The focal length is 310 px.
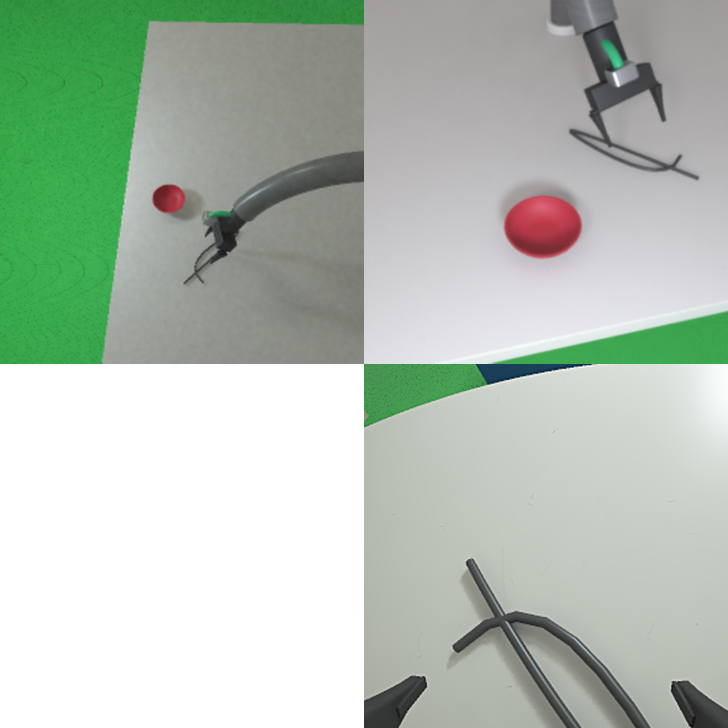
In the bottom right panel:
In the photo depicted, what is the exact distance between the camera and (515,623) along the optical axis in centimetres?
18.4

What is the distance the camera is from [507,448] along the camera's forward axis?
253mm

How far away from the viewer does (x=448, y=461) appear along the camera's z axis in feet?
0.906

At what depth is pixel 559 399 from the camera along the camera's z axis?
0.855 feet

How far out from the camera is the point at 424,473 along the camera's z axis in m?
0.282

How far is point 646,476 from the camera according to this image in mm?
196

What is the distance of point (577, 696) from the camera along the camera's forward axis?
15.3 centimetres

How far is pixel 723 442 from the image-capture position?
0.186 m

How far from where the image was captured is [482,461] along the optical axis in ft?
0.847
